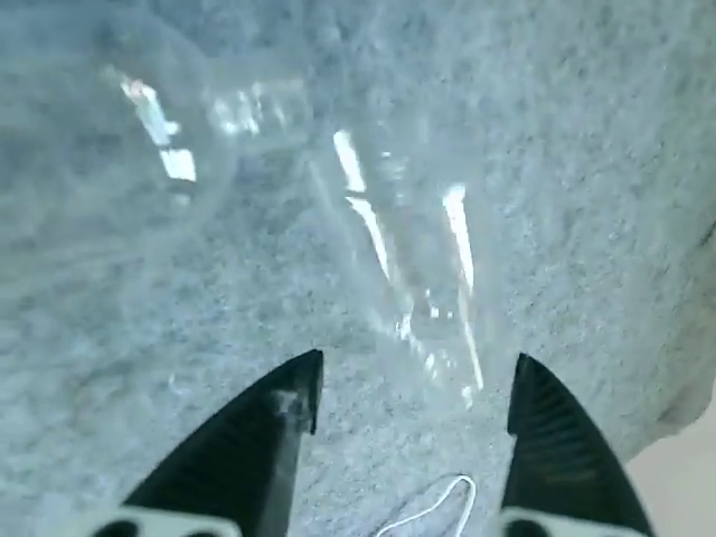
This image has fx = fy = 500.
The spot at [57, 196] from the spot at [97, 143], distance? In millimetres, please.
14 millimetres.

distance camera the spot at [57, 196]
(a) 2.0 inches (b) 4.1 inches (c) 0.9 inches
(b) 4.1 inches

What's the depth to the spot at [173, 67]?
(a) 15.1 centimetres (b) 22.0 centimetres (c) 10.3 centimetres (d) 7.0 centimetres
(c) 10.3 centimetres

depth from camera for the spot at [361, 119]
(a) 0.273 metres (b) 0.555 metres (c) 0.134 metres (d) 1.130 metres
(c) 0.134 metres

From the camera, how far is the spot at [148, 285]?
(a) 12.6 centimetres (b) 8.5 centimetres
(a) 12.6 centimetres

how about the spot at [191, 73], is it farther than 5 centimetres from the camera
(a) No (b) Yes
(b) Yes

